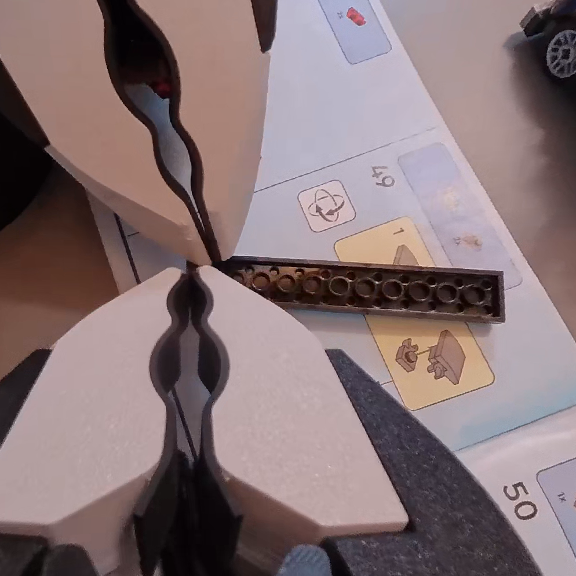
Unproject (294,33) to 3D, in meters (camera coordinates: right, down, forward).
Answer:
(-0.001, -0.095, 0.184)

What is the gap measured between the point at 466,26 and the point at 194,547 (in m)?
0.205

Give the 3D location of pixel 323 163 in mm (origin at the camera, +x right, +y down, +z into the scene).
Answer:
(9, -43, 172)

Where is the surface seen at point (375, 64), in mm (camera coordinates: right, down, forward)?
(28, -81, 185)

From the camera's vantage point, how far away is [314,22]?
186 millimetres

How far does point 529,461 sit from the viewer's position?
0.507 ft

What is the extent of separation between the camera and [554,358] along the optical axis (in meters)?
0.163

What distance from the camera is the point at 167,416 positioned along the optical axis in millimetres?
77

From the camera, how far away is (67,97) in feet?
0.347

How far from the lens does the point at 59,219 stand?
154mm

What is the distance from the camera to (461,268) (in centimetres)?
16.0

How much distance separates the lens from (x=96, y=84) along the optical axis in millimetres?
107

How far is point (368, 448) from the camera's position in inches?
3.10
